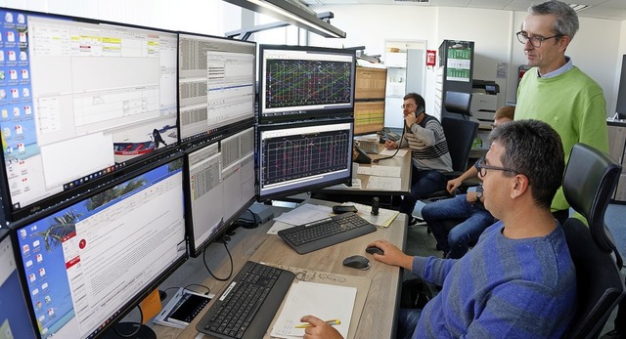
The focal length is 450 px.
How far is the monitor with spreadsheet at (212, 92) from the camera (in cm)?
146.5
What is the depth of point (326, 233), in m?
1.784
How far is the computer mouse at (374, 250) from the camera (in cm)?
163.9
